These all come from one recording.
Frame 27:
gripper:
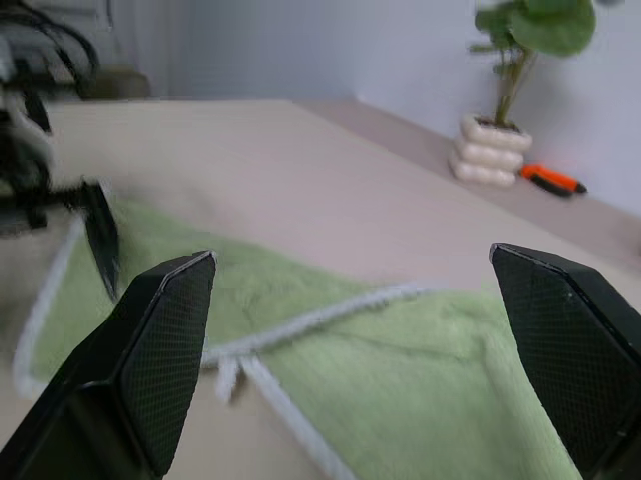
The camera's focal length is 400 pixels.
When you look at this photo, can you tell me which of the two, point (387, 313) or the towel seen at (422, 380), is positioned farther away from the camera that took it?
Point (387, 313)

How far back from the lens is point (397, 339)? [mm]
264 millimeters

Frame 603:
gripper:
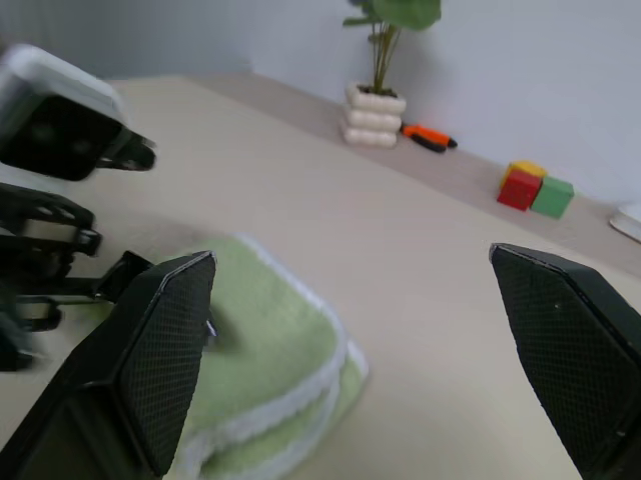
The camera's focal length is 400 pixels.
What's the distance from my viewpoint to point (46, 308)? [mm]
176 millimeters

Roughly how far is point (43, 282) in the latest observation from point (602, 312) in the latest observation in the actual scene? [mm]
197 millimeters

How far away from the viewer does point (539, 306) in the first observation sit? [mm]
80 millimeters

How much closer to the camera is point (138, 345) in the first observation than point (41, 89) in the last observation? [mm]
89 millimeters

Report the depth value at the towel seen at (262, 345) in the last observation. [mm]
251 millimeters

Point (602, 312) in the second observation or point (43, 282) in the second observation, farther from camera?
Point (43, 282) in the second observation

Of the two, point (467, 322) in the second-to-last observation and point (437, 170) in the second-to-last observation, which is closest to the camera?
Point (467, 322) in the second-to-last observation

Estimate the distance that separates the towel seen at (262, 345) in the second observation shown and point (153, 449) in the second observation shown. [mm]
189 millimeters

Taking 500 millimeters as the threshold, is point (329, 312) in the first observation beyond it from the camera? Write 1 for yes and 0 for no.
0

